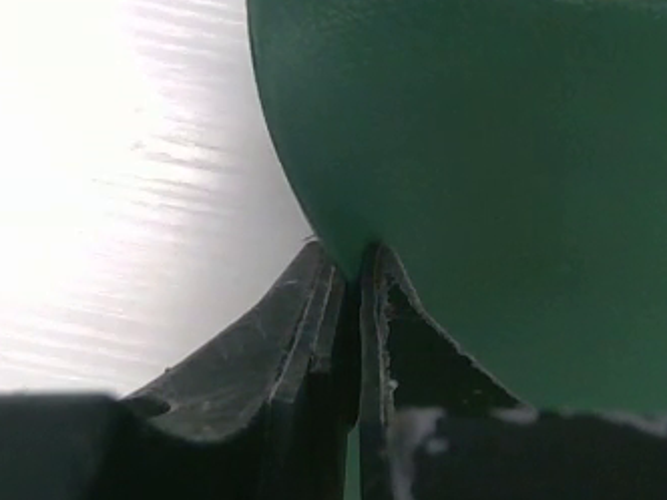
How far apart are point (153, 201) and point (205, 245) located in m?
0.014

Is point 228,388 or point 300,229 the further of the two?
point 300,229

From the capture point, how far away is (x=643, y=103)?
0.143 m

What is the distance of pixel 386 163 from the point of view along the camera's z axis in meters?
0.149

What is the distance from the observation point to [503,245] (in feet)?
0.512

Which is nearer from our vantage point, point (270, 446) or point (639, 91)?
point (270, 446)

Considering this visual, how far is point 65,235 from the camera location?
165 millimetres

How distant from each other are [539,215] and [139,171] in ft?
0.262

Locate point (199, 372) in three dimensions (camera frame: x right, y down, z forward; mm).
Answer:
(-14, 13, 87)

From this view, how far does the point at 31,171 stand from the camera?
0.159 meters

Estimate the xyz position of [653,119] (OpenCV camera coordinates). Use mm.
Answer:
(61, -25, 144)

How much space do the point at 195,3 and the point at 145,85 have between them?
0.062ft

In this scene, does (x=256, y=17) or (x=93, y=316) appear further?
(x=93, y=316)

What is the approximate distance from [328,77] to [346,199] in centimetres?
2.4

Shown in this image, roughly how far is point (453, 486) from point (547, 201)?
0.127 meters

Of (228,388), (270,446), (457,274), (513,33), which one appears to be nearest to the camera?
(270,446)

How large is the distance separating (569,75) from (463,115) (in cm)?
2.1

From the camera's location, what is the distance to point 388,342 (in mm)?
94

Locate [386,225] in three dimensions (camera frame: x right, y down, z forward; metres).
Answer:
(0.011, -0.005, 0.154)

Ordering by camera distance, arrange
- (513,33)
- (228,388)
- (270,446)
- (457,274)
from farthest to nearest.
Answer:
1. (457,274)
2. (513,33)
3. (228,388)
4. (270,446)

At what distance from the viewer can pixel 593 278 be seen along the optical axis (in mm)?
159

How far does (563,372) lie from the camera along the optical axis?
0.169 metres

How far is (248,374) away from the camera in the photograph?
3.40 inches
